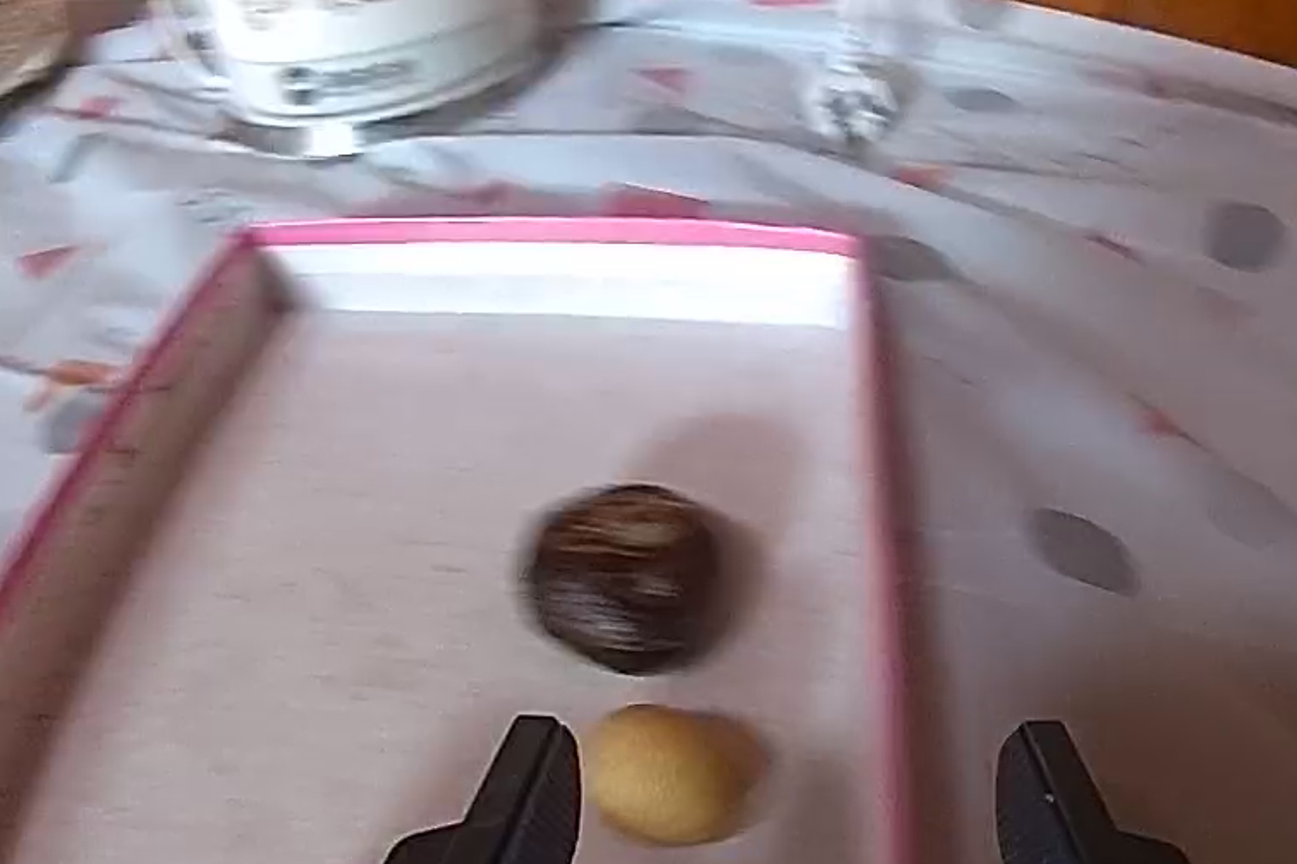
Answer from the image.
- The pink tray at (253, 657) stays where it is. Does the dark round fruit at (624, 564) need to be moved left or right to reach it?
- left
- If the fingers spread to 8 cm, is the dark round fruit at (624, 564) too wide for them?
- no
